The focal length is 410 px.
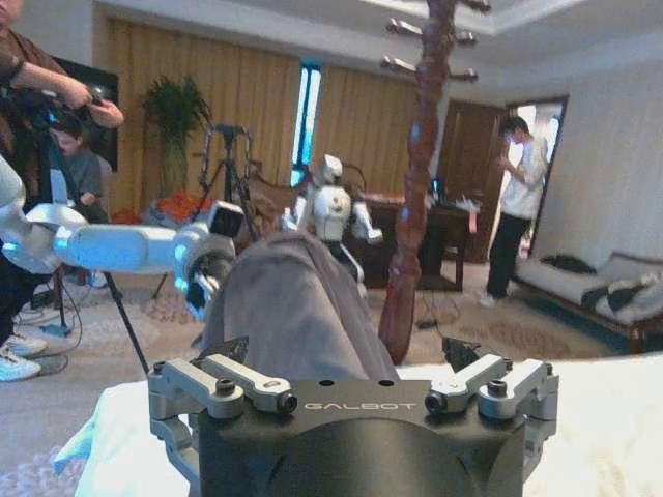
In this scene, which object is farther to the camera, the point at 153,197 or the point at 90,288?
the point at 153,197

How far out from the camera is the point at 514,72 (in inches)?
195.74

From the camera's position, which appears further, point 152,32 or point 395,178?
point 395,178

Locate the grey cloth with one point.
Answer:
(291, 312)

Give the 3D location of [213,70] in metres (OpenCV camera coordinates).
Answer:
(-1.321, -2.121, 4.729)

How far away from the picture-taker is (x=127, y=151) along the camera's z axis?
4576 mm

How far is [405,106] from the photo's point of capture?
5.641 meters

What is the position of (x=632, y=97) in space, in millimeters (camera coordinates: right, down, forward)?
(2721, -1370, 3574)

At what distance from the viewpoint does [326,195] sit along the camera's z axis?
2.981 metres

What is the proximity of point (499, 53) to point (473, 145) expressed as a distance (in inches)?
41.54

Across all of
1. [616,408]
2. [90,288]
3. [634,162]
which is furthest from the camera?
[634,162]

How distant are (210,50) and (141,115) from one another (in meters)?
1.101

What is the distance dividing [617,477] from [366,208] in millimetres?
2489

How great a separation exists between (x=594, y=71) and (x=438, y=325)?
307.0 cm

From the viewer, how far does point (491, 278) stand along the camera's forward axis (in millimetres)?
3845

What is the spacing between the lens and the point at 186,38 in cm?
455.7

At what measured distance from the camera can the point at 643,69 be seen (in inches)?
137.79

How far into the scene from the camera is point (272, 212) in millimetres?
4162
